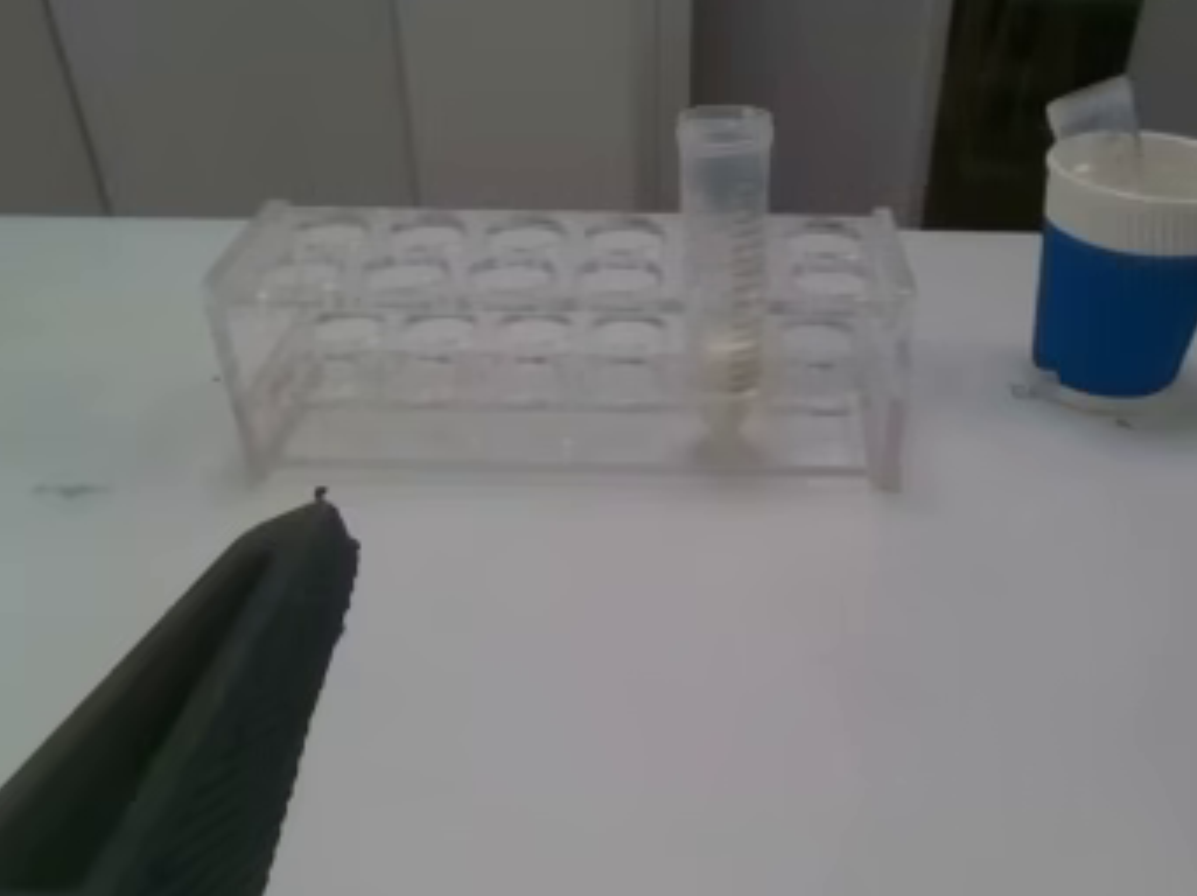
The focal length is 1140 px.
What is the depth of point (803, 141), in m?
1.220
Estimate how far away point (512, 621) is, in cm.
35.5
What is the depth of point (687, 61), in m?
1.047
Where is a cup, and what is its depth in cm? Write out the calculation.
Pixel: (1153, 190)
Edges: (1136, 401), (1158, 136)
Span in the image = √((1158 - 1136)² + (401 - 136)²) = 266 px
True span ≈ 10.1 cm
Distance = focal length × true span / span in the image = 1140 × 10.1 / 266 = 43.3 cm
